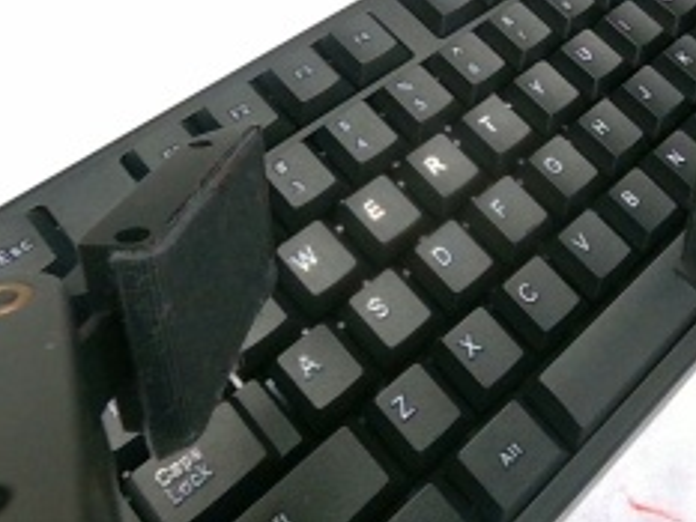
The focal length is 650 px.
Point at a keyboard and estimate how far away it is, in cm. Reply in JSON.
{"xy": [485, 114], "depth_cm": 16.3}
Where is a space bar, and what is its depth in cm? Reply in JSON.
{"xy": [586, 380], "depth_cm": 14.0}
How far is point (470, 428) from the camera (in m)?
0.14
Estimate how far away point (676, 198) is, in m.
0.17
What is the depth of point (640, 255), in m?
0.16
